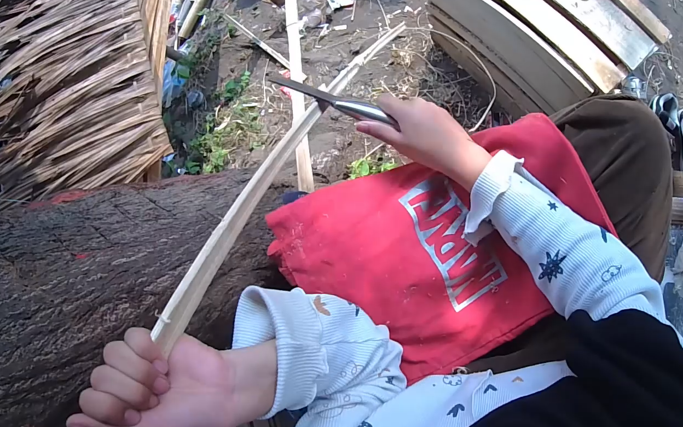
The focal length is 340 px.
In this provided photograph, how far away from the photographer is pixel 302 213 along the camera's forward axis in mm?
396

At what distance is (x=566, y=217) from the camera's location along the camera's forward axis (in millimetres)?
285

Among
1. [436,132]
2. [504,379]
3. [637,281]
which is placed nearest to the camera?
[637,281]

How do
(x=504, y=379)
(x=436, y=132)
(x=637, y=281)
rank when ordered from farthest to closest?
(x=436, y=132), (x=504, y=379), (x=637, y=281)

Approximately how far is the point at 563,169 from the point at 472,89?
2.489 ft

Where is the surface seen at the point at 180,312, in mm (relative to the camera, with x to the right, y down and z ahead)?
(-107, 64, 197)

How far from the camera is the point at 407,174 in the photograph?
436mm

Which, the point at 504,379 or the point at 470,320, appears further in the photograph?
the point at 470,320

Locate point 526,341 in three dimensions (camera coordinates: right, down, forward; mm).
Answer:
(235, 161, 360)

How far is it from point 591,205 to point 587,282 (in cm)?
8.3

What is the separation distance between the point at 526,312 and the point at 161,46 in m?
1.03

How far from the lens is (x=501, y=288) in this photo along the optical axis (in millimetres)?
389

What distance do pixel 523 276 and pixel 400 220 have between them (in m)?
0.17

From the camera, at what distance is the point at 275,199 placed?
59.7 centimetres

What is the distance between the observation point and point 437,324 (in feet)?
1.28

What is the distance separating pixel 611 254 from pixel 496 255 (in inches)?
6.33

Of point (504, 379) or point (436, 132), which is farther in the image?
point (436, 132)

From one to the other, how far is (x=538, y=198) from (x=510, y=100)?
0.66 meters

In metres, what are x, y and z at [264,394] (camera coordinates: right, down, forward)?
(-0.054, 0.124, 0.203)

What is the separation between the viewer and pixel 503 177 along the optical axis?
0.32 meters

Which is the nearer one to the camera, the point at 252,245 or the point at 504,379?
the point at 504,379

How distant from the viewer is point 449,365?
0.38 meters

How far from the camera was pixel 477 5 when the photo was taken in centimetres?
57.0
